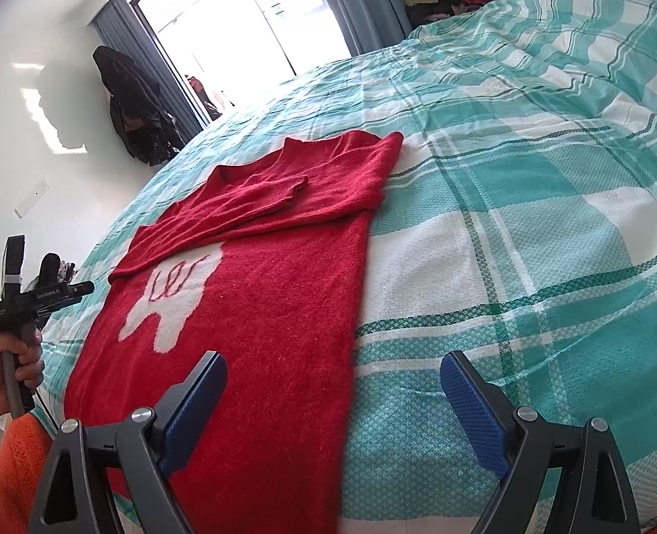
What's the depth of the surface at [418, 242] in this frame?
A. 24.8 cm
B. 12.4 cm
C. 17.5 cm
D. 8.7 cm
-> C.
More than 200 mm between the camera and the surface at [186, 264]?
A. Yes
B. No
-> A.
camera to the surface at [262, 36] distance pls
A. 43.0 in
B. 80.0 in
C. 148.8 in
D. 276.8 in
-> B.
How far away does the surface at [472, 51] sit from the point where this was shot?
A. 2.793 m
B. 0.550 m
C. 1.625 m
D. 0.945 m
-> B.
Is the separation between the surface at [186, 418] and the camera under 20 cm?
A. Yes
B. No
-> A.
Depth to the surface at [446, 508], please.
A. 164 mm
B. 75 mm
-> B.
